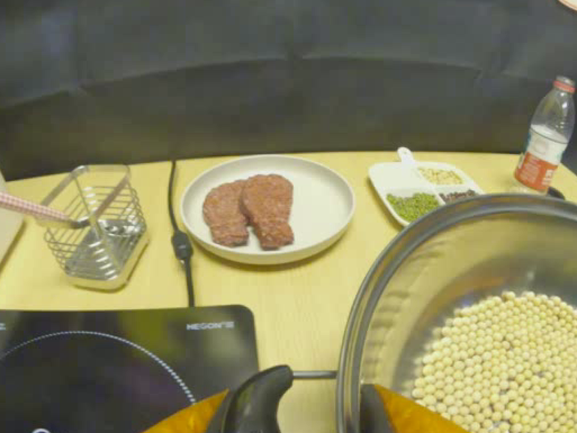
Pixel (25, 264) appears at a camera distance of 15 in.
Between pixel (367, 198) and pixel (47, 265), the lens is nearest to pixel (47, 265).
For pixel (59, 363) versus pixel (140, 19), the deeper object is pixel (140, 19).
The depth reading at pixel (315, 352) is 12 in.
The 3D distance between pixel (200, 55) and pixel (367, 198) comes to 14 in.
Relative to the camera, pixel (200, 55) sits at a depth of 19 in.
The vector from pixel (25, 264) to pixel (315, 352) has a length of 15 in.
